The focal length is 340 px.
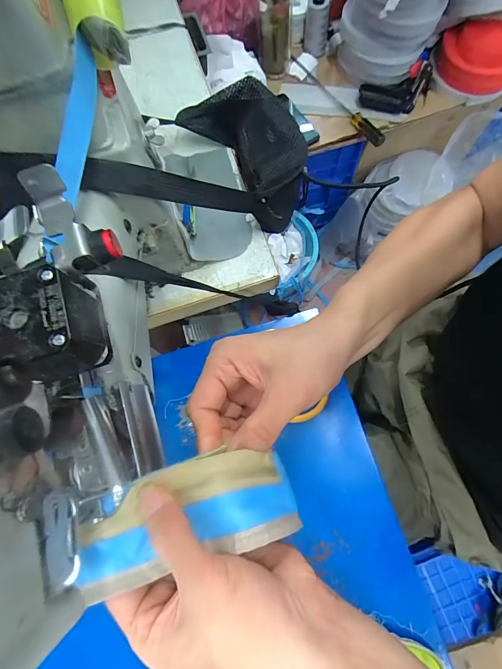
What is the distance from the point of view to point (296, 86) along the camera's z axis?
84.6 centimetres

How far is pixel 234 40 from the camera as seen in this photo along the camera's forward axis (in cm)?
73.8

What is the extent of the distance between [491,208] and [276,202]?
9.01 inches

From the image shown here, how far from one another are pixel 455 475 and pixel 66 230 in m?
0.505

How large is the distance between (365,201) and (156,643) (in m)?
1.090

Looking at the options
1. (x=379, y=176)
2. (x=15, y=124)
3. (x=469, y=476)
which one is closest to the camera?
(x=15, y=124)

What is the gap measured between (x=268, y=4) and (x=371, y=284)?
0.848 meters

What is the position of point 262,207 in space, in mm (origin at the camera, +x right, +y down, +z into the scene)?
(15, -155, 410)

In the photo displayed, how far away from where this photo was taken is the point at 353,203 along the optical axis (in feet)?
3.325

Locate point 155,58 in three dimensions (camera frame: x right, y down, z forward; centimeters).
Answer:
(-14.6, -42.7, 52.8)

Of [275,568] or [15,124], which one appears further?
[15,124]

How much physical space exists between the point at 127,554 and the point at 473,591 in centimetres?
81.7

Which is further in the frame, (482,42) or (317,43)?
(317,43)

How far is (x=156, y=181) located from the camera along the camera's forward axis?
310 millimetres

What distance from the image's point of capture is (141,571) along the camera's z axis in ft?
0.638

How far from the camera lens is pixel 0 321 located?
14.8 cm

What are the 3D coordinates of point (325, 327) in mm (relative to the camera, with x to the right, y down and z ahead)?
(56, -5, 245)

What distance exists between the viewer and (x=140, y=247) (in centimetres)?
32.9

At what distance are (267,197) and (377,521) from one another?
1.452ft

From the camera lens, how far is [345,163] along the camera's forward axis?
952 mm

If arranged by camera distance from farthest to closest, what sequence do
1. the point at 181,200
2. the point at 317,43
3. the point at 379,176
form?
the point at 379,176, the point at 317,43, the point at 181,200

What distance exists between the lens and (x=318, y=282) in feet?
3.979

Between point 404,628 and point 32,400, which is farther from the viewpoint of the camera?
point 404,628
